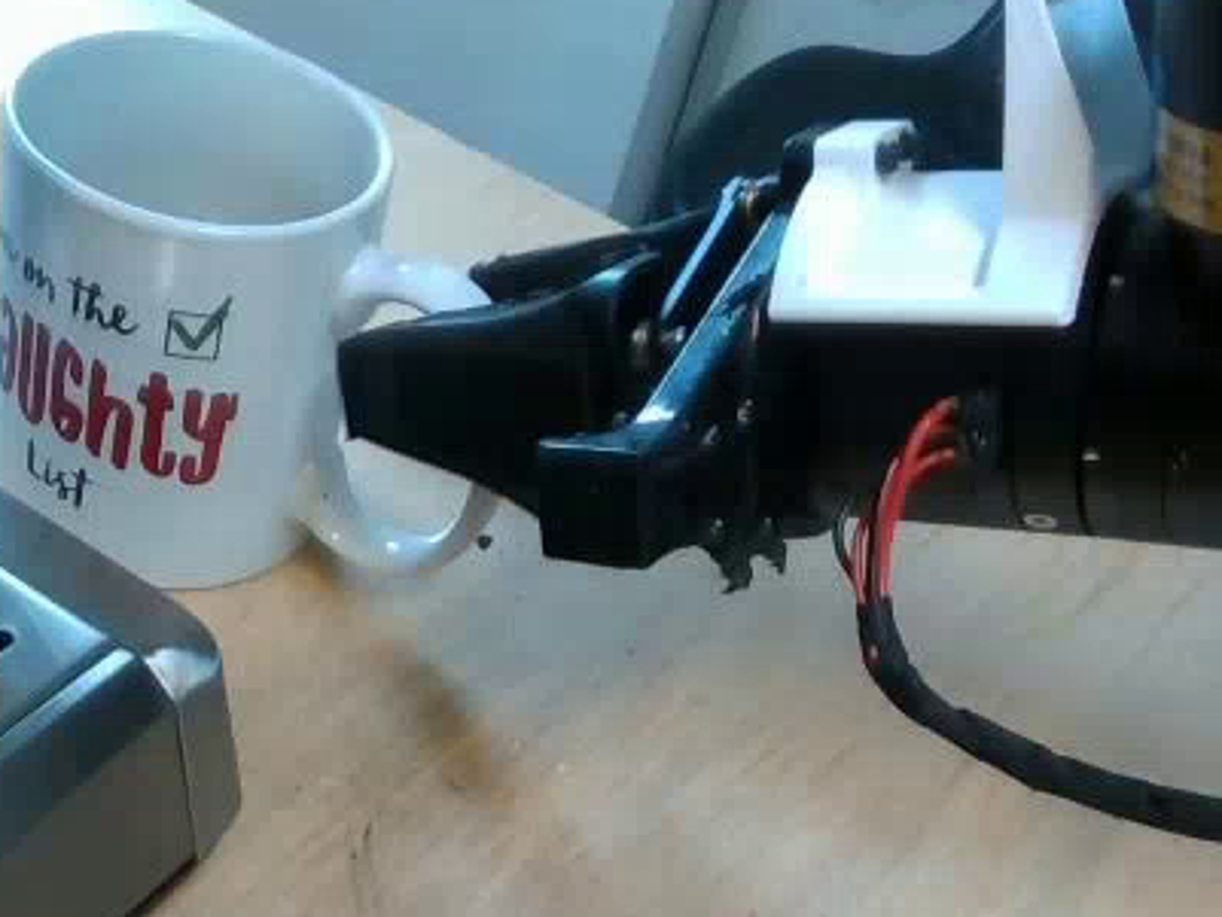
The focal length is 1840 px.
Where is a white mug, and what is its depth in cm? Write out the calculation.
Pixel: (193, 178)
Endpoints: (243, 38), (243, 577)
Size in the image = 577 - 38 = 539 px
Real size ~ 11.8 cm
Distance = focal length * real size / size in the image = 1840 * 11.8 / 539 = 40.3 cm
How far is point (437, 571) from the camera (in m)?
0.44
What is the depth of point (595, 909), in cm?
37.6
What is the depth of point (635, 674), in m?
0.43
